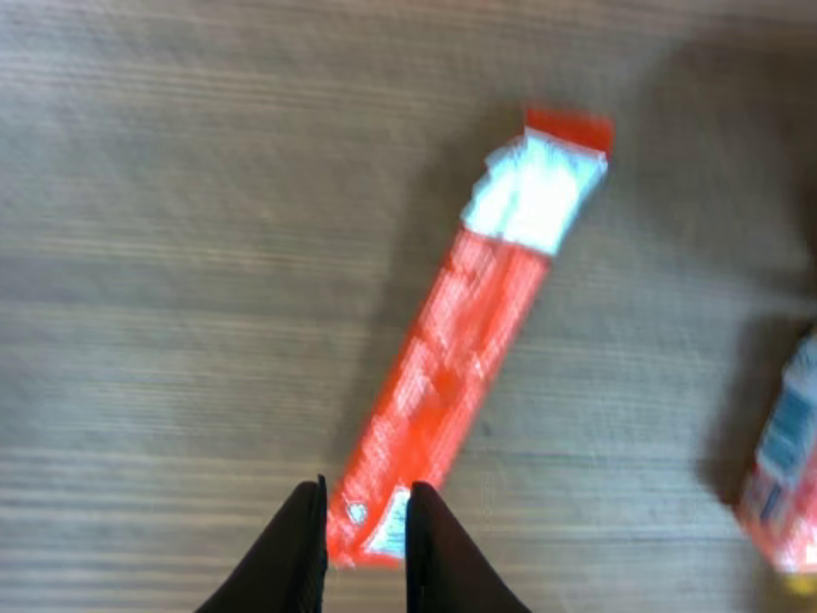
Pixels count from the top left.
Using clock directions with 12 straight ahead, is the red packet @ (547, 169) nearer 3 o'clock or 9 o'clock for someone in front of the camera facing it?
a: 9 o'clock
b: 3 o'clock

a

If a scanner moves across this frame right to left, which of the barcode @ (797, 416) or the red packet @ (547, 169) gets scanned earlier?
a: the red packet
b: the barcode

b

